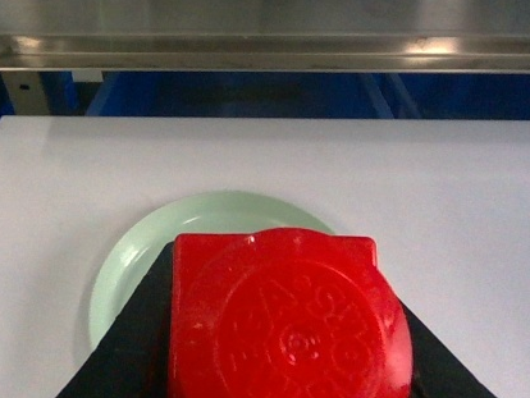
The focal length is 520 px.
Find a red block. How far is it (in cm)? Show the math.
Pixel: (286, 342)
Edges: (170, 335), (410, 335)
Size in pixels = 410 - 170 = 240 px
Actual size ≈ 3.1 cm
Distance from the camera = focal length · actual size / size in pixels = 520 · 3.1 / 240 = 6.7 cm
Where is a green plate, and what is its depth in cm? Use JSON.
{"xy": [132, 270], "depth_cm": 36.9}
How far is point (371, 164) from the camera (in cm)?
45.6
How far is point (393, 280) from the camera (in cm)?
36.8
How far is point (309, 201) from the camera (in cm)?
42.3
